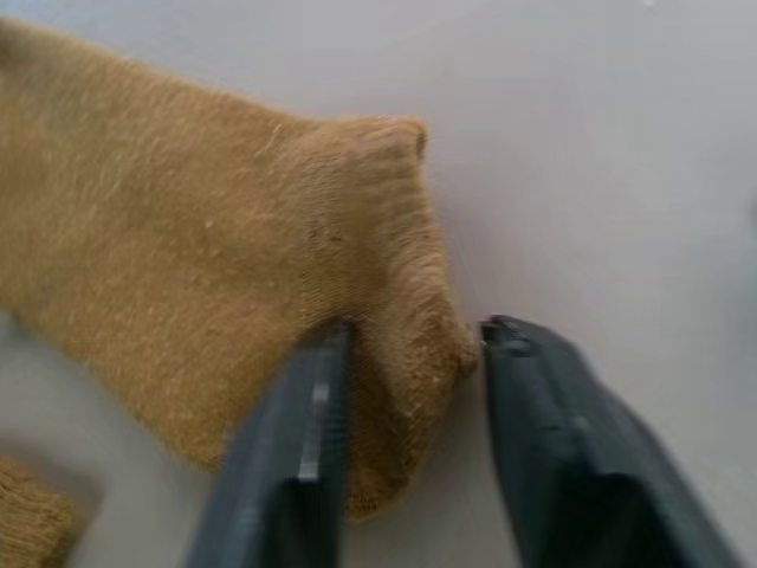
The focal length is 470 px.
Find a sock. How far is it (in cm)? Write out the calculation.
Pixel: (187, 224)
Opposite edges: (173, 450), (258, 103)
Apparent size = √((258 − 173)² + (450 − 103)²) = 357 px
Physical size ≈ 7.9 cm
Distance from the camera = focal length × physical size / apparent size = 470 × 7.9 / 357 = 10.4 cm
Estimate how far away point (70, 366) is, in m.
0.105
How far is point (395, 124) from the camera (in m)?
0.093
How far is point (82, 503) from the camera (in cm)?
10.0
